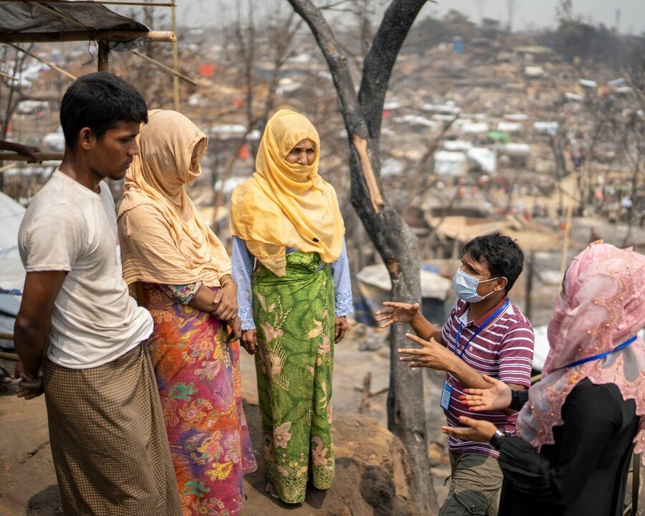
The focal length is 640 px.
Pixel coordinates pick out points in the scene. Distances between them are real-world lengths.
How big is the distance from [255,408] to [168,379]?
1923 mm

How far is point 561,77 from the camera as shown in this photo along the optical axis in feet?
153

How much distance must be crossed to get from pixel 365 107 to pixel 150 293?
2997mm

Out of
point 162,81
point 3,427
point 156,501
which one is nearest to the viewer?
point 156,501

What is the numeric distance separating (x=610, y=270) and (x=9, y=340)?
3.56m

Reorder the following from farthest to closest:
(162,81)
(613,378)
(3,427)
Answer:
(162,81) > (3,427) > (613,378)

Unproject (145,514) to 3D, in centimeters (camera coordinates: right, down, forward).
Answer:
(-60, 86, 213)

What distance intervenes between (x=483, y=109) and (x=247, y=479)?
139 feet

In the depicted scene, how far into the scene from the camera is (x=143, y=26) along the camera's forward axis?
3268 millimetres

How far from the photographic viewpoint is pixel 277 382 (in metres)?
3.00

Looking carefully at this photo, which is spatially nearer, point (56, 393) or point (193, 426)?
point (56, 393)

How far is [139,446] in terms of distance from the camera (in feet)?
6.87

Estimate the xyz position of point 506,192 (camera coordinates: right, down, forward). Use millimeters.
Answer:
(7716, -2753, 26703)

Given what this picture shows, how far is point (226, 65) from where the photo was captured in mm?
23922

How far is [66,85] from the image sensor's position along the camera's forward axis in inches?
590

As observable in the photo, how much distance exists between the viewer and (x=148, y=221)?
7.79 feet

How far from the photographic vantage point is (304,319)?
9.73 feet

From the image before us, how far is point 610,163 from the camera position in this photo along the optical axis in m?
18.1

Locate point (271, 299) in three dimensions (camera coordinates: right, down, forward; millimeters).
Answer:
(-234, 194, 2951)

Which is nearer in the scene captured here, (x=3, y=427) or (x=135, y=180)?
(x=135, y=180)

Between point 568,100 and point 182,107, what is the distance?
26.0m

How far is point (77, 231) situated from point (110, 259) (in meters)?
0.19

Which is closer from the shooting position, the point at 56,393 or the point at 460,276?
the point at 56,393
